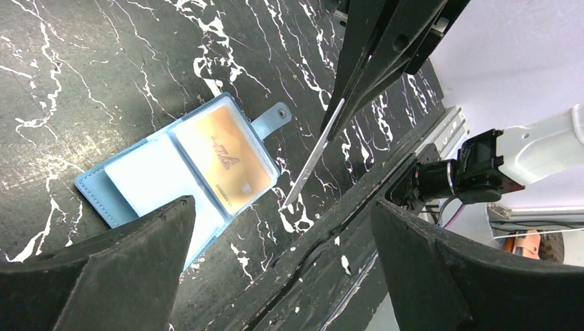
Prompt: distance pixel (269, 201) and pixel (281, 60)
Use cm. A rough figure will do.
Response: 17

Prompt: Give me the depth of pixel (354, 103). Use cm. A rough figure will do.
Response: 20

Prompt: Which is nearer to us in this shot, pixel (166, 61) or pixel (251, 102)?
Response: pixel (166, 61)

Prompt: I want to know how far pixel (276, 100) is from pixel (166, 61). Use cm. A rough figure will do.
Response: 12

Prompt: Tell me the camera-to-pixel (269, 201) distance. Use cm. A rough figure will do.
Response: 32

